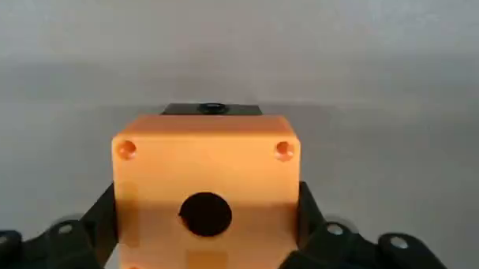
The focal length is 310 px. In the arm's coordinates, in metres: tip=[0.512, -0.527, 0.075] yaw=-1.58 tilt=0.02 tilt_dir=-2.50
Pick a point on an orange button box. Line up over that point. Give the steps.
Orange button box: at (206, 164)
Where the gripper would land: (211, 188)
Error right in the picture: about 0.000 m
Error up in the picture: about 0.025 m
Picture right, in the arm's axes = (cos(yaw), sin(yaw)) = (cos(-1.58), sin(-1.58)) = (-0.009, -1.000)
Picture up, in the arm's axes = (-sin(yaw), cos(yaw)) = (1.000, -0.009)
Move = error right * picture right + error up * picture up = 0.000 * (-0.009, -1.000) + 0.025 * (1.000, -0.009) = (0.025, 0.000) m
New position = tip + move = (0.512, -0.527) + (0.025, 0.000) = (0.537, -0.527) m
Distance to move = sqrt(0.025^2 + 0.000^2) = 0.025 m
Lined up before moving (within 0.02 m)? 0.025 >= 0.02, so no
